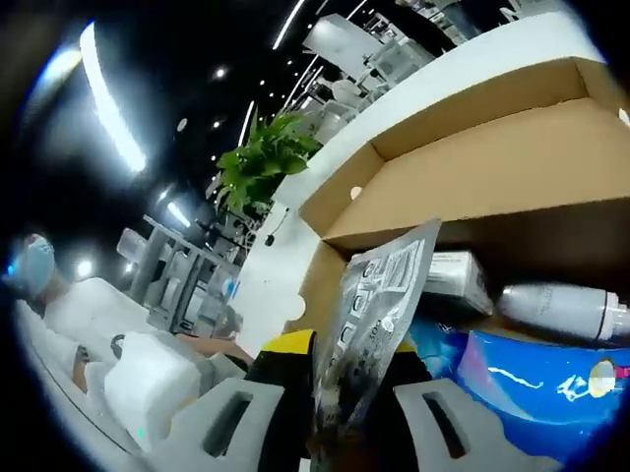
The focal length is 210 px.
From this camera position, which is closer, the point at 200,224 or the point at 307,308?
the point at 307,308

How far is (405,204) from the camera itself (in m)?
0.140

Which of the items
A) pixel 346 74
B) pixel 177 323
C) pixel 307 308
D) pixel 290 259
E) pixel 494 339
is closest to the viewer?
pixel 494 339

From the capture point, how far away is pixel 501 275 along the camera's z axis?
0.098 meters

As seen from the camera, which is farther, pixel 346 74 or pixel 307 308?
pixel 346 74

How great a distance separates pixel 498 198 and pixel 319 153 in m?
1.176

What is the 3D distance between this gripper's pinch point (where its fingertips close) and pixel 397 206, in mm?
90

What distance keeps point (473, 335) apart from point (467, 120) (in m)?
0.198

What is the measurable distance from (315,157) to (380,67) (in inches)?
68.96

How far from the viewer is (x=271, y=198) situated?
1.991ft

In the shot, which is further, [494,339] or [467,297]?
[467,297]

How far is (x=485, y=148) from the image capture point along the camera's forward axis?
0.359 feet

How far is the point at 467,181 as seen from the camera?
0.335ft

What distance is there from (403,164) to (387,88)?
2.476m

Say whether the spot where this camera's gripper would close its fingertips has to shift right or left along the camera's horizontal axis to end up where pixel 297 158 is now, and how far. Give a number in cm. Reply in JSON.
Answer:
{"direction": "left", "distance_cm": 9.7}

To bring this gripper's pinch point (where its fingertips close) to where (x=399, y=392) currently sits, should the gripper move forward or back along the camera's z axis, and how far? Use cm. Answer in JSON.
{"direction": "back", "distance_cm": 7.5}

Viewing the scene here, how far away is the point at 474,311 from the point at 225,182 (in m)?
0.630

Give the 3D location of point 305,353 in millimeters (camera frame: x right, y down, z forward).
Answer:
(-10, 50, 81)

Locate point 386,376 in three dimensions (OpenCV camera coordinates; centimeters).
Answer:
(2.2, 5.3, 6.6)

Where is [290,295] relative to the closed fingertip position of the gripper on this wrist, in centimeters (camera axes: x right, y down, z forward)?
(-9.7, 7.1, 32.8)

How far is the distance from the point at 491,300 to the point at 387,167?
7.72 inches

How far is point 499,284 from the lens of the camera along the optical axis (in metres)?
0.101

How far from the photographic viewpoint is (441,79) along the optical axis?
34.9 centimetres

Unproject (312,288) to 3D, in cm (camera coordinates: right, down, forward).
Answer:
(-1.6, 4.7, 19.9)

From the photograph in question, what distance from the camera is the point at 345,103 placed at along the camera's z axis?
2.361m

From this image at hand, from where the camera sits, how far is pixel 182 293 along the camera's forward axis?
184.7 centimetres

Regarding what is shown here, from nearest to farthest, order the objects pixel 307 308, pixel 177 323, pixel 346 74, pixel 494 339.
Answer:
pixel 494 339 → pixel 307 308 → pixel 177 323 → pixel 346 74
